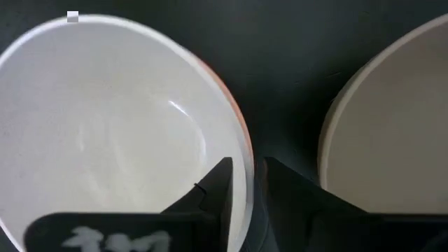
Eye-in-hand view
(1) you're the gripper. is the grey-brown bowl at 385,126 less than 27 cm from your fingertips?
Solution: Yes
